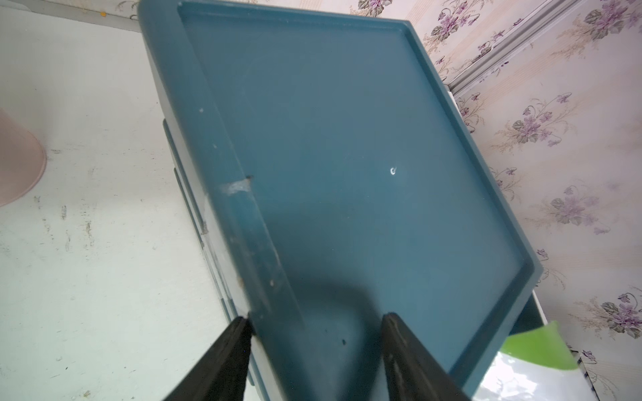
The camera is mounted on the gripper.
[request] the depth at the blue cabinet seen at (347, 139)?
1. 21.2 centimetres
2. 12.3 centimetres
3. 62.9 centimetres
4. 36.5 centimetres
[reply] 2
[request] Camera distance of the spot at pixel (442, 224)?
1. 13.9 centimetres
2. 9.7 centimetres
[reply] 1
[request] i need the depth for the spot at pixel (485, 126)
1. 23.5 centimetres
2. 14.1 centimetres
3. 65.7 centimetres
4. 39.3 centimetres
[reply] 3
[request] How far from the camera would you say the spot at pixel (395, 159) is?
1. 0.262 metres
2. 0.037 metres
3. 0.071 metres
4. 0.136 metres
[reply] 4
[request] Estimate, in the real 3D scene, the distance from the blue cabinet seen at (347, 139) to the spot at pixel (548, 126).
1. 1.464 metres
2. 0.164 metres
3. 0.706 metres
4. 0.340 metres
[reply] 3
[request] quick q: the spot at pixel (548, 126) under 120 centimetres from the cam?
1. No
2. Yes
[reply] 2
